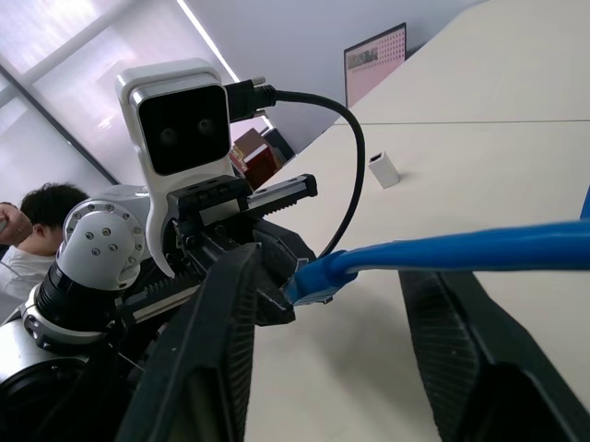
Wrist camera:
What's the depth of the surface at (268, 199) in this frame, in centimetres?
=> 21.1 centimetres
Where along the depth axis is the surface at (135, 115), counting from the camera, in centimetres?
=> 15.7 centimetres
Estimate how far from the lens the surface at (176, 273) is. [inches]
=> 8.1 inches
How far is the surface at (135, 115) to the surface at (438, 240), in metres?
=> 0.142 metres
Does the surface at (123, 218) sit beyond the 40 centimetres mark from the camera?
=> no
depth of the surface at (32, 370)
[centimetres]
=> 25.2 centimetres
